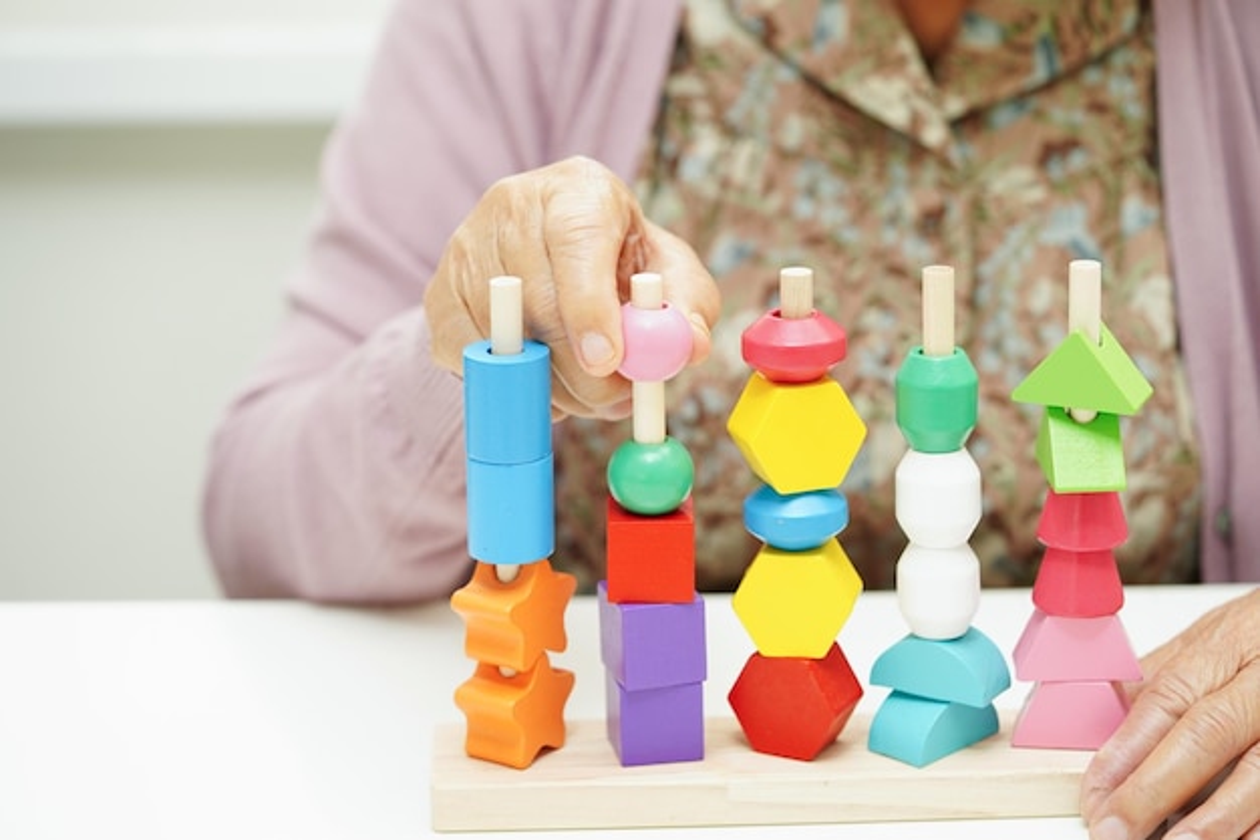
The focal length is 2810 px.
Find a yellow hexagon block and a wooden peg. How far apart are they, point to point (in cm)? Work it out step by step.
Yellow hexagon block: at (796, 434), depth ≈ 91.9 cm
Wooden peg: at (506, 347), depth ≈ 91.3 cm
Offset across the image ≈ 9.9 cm
Depth offset = 91.9 - 91.3 = 0.6 cm
Distance = √(offset across the image² + depth offset²) = √(9.9² + 0.6²) = 9.9 cm
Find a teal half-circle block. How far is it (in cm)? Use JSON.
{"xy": [945, 669], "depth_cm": 94.6}
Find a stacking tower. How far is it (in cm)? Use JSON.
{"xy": [938, 556], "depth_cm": 94.3}
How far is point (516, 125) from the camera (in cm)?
122.1
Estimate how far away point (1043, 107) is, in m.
1.20
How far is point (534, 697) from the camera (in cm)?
94.6
